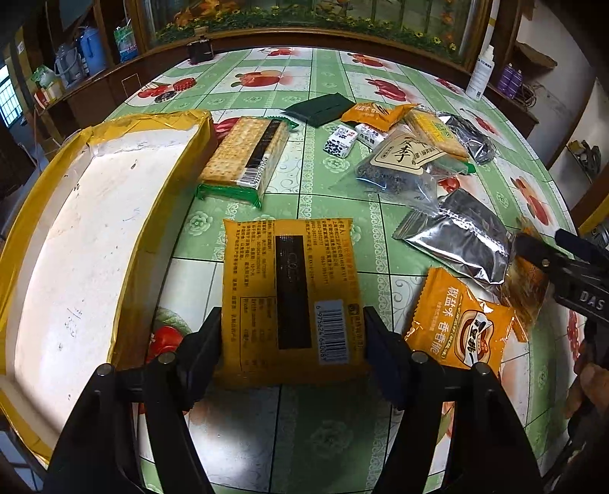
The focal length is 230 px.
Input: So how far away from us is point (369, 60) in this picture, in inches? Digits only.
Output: 14.9
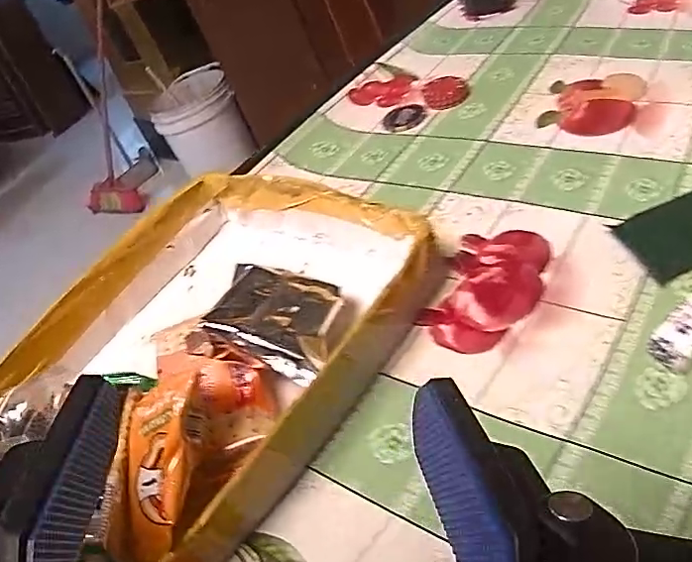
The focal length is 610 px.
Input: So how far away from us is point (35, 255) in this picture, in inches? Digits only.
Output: 90.7
